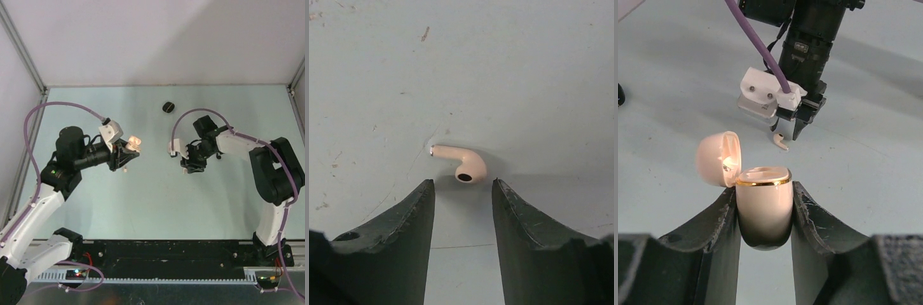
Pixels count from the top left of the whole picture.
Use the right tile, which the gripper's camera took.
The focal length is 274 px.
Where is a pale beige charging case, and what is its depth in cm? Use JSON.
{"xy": [765, 203], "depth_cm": 10.0}
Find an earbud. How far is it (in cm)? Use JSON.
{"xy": [778, 142], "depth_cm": 44.0}
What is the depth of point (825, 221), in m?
0.09
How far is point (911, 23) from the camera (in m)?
0.59
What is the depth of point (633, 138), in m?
0.45
